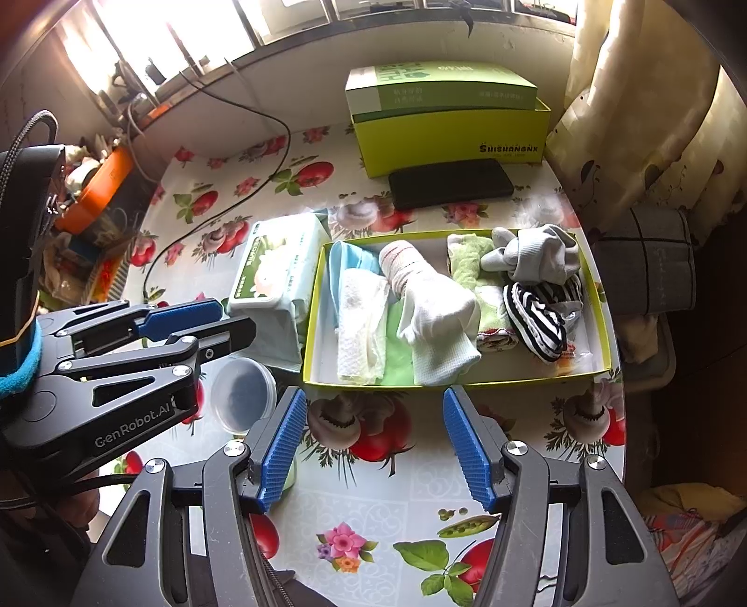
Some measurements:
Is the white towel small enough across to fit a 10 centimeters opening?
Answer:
Yes
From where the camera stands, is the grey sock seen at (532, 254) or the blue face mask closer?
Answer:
The grey sock
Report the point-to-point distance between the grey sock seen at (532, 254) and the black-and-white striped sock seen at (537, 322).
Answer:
6 centimeters
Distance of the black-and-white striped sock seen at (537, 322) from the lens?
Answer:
20 centimeters
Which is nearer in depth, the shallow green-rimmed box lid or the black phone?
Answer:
The shallow green-rimmed box lid
